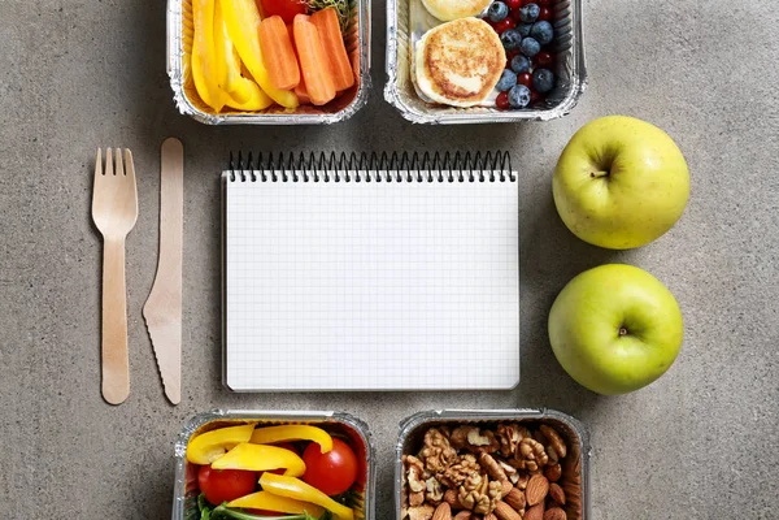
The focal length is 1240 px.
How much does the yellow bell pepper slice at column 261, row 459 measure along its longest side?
That's around 5.3 centimetres.
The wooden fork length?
Best guess, 16.0 centimetres.
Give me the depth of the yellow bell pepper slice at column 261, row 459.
Roughly 73.9 centimetres.
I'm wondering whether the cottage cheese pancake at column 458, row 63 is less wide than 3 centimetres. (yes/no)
no
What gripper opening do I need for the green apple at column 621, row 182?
Just about 8.0 centimetres.
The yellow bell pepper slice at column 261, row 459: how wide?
1.5 centimetres, roughly.
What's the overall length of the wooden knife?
16.4 centimetres.
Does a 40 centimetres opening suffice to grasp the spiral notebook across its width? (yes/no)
yes
